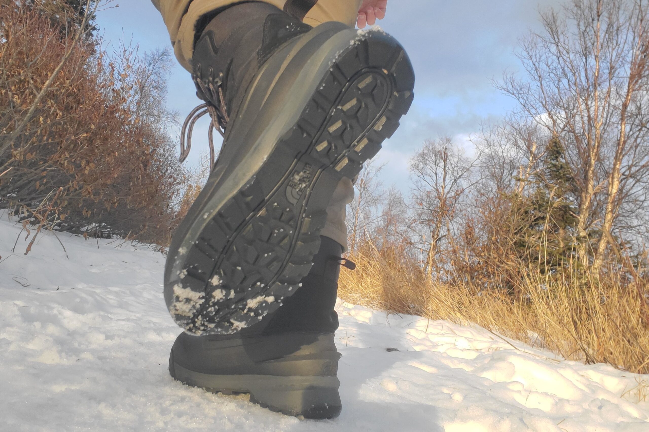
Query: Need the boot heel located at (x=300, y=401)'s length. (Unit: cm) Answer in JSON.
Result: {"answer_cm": 9.0}
